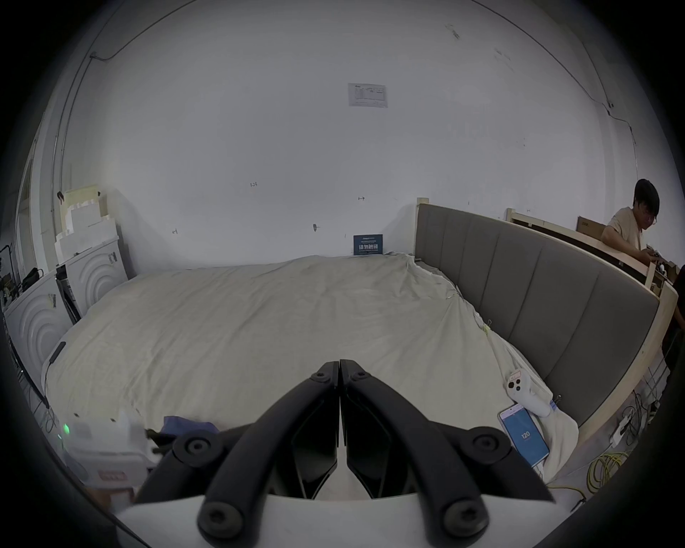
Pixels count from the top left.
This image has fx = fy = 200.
**Question:** Relative to the camera, is pixel (368, 303) farther off than pixel (491, 140)?
(a) Yes
(b) No
**Answer:** (b) No

**Question:** What distance is pixel (425, 193) from the camera at?
(a) 26.8 centimetres
(b) 110.9 centimetres
(c) 54.5 centimetres
**Answer:** (b) 110.9 centimetres

**Question:** What is the Euclidean distance between pixel (491, 140) and pixel (368, 303)?
(a) 145.3 centimetres
(b) 256.2 centimetres
(c) 796.6 centimetres
(d) 451.8 centimetres
**Answer:** (a) 145.3 centimetres

**Question:** Of pixel (325, 242) and pixel (305, 367), which sits deeper in the scene?
(a) pixel (325, 242)
(b) pixel (305, 367)
**Answer:** (a) pixel (325, 242)

**Question:** Camera distance of pixel (375, 148)?
(a) 51.7 centimetres
(b) 99.1 centimetres
**Answer:** (b) 99.1 centimetres

